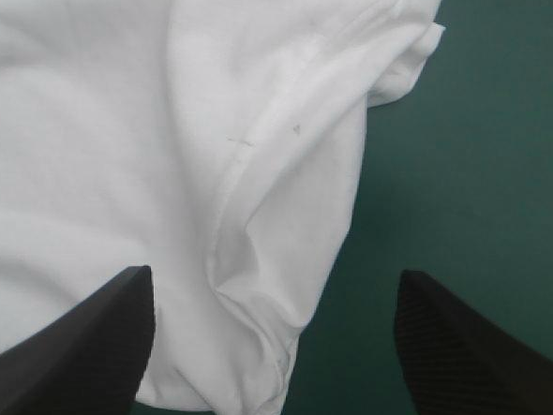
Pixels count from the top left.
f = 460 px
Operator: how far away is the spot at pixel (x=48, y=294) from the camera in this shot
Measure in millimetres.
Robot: The spot at pixel (x=48, y=294) sits about 236 mm away.
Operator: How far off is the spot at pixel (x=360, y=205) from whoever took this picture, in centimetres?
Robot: Close to 22.3 cm.
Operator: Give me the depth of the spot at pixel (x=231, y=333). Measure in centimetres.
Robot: Roughly 21.6 cm from the viewpoint.
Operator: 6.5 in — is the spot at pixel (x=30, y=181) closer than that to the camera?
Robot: no
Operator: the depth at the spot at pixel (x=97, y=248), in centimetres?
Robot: It's roughly 23.0 cm from the lens.
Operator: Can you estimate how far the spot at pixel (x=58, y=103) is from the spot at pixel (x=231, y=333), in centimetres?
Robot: roughly 13.9 cm
